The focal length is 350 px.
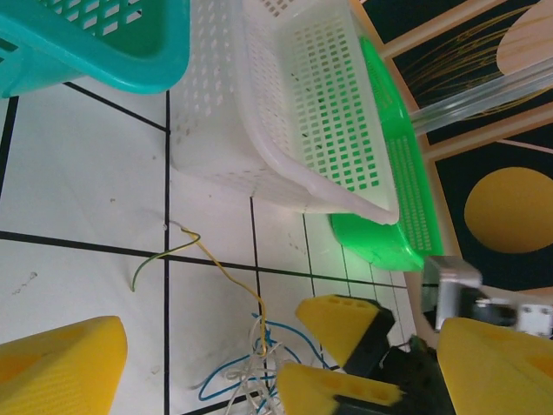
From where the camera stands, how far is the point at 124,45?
0.143 meters

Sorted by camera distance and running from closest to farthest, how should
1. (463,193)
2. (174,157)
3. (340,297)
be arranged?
(174,157), (340,297), (463,193)

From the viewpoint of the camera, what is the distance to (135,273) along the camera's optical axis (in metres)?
0.212

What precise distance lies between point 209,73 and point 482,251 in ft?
2.292

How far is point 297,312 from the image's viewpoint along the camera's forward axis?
0.283 m

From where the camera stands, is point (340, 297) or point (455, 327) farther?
point (340, 297)

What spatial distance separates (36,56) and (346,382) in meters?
0.198

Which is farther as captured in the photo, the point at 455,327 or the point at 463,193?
the point at 463,193

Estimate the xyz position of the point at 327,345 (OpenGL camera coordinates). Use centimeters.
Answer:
(4.1, -11.2, -27.6)

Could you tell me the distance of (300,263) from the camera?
0.379 metres

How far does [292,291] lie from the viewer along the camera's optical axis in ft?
1.150

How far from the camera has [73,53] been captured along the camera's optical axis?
99mm

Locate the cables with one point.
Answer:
(247, 368)

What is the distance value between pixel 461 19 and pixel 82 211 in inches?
25.38

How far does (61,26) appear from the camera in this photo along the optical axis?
0.098 metres

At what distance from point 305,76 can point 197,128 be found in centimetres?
27.3

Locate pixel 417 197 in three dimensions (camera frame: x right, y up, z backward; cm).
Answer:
(26.1, 1.8, -63.5)

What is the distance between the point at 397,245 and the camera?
40.4 centimetres
